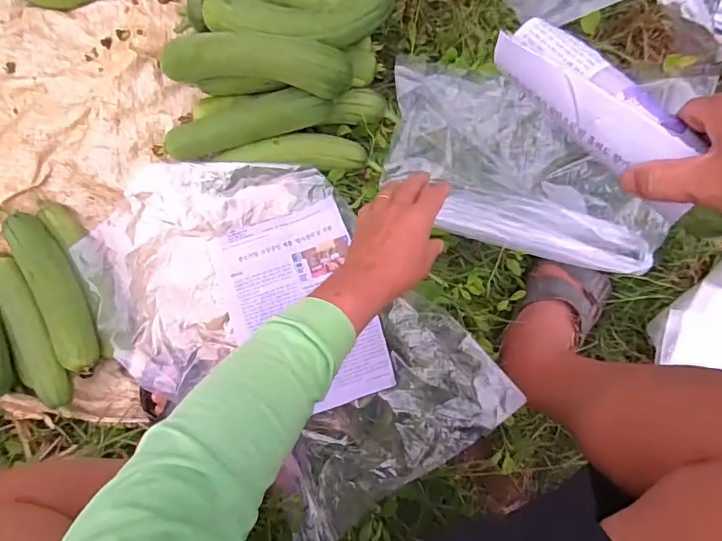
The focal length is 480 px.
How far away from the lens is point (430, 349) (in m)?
0.594

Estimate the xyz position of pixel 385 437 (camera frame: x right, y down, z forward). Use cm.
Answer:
(3.0, 21.5, 60.6)

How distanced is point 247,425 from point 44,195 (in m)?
0.616

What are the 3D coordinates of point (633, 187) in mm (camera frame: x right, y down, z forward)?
(199, -60, 357)

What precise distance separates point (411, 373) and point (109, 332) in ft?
1.422

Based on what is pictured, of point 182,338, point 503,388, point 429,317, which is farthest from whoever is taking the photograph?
point 182,338

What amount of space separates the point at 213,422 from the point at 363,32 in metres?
0.514

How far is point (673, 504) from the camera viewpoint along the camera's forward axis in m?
0.311

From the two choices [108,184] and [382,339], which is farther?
[108,184]

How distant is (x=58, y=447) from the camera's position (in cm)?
66.0

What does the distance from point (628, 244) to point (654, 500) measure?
1.260 ft

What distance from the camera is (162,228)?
27.40 inches

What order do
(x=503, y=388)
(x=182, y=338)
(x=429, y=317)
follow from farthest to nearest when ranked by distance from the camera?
1. (x=182, y=338)
2. (x=429, y=317)
3. (x=503, y=388)

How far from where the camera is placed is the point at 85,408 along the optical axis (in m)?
0.681

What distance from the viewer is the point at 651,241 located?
61.9 cm

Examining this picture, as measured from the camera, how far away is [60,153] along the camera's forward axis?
0.691 meters

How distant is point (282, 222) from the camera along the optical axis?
676 mm

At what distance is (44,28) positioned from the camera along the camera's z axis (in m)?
0.717

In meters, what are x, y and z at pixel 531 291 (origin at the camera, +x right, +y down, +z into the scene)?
(0.228, 0.029, 0.646)

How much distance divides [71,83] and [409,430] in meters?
0.684

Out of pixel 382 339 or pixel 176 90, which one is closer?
pixel 382 339

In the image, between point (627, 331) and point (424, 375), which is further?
point (627, 331)

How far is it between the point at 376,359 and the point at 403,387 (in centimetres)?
4.8
